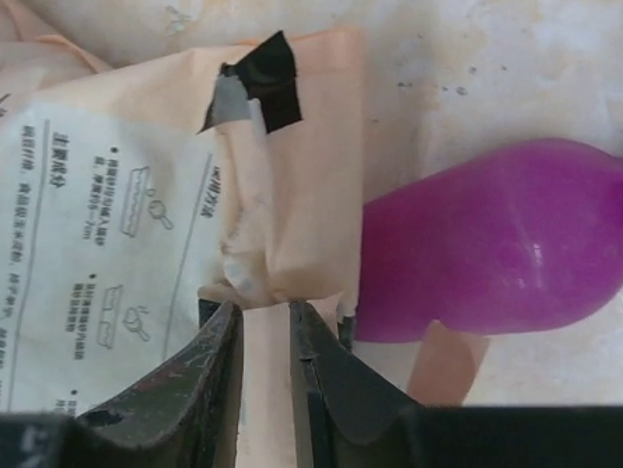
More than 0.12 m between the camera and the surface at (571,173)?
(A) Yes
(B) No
A
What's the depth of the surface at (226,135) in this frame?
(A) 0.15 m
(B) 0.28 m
A
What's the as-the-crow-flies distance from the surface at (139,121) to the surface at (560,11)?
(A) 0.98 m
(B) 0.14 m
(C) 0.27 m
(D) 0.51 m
B
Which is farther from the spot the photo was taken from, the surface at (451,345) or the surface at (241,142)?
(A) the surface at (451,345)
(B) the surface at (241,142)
A
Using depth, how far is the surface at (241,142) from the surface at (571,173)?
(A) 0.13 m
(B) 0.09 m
B
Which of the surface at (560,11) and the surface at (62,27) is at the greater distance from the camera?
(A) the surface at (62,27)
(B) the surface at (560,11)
A
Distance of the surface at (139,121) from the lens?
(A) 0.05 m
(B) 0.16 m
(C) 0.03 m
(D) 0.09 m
B
